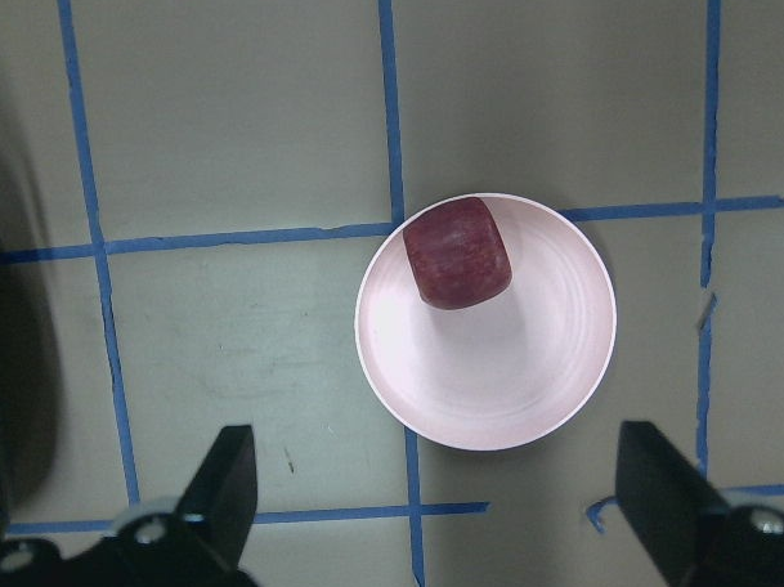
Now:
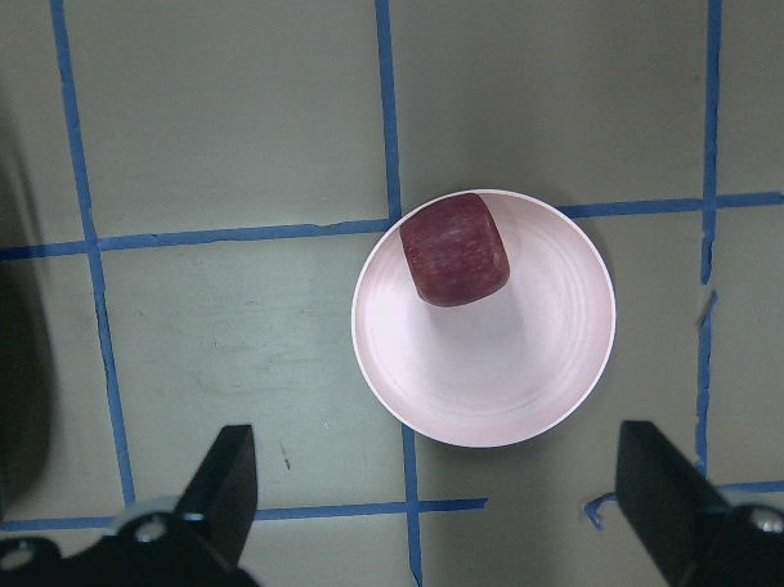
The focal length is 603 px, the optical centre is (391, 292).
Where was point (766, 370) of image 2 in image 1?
[766, 372]
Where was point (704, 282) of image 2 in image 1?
[704, 285]
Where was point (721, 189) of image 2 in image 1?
[720, 193]
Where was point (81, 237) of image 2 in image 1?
[88, 240]
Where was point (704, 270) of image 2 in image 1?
[704, 274]
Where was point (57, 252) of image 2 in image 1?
[64, 256]
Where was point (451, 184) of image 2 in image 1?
[453, 188]
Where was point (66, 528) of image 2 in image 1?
[71, 531]
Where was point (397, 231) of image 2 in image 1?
[400, 234]
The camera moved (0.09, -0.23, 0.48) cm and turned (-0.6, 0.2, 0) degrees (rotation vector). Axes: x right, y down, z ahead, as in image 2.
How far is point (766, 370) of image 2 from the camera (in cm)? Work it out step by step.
Same point in image 1: (766, 372)
Lens distortion: small
Without the rotation = (766, 372) rotated by (0.6, -0.2, 0) degrees = (763, 365)
Disparity in y = 365 − 370 = -5 px, too small to triangulate
Depth ≈ 48.2 cm
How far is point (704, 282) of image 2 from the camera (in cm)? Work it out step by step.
Same point in image 1: (704, 285)
Lens distortion: small
Without the rotation = (704, 285) rotated by (0.6, -0.2, 0) degrees = (701, 279)
Disparity in x = 701 − 704 = -3 px, too small to triangulate
Depth ≈ 47.0 cm
